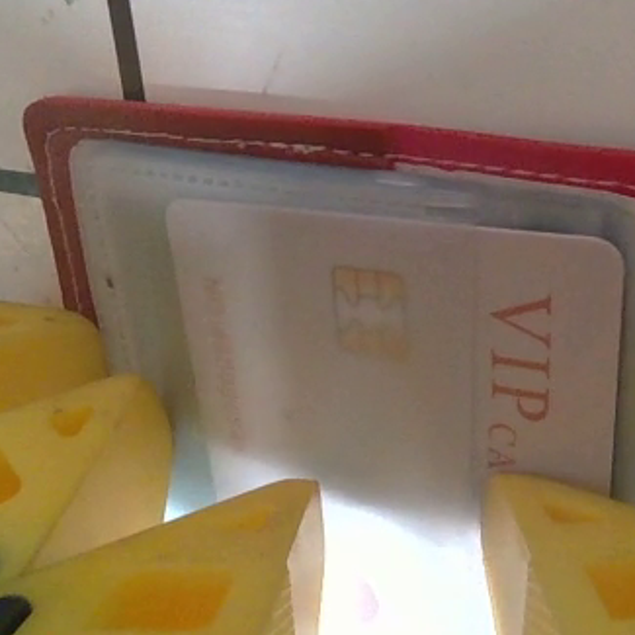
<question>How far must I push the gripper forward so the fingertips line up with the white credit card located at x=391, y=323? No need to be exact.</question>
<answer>6 millimeters.</answer>
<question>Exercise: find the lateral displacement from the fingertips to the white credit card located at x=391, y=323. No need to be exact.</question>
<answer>2 millimeters to the left.</answer>
